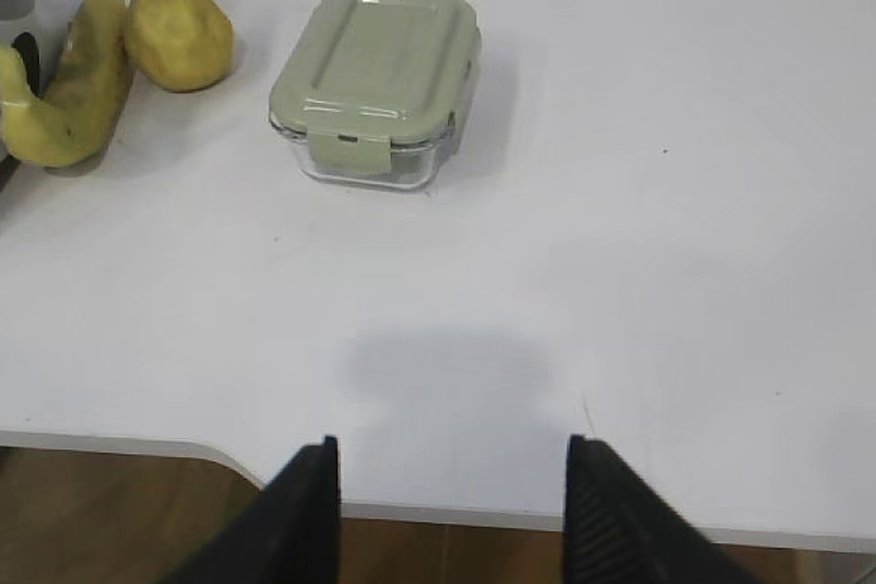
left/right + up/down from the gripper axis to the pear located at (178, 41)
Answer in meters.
0.159 m to the left, 0.048 m up
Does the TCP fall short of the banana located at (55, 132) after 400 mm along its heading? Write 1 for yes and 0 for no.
0
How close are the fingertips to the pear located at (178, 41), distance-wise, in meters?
about 0.432 m
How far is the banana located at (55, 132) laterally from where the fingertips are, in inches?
8.1 in to the left
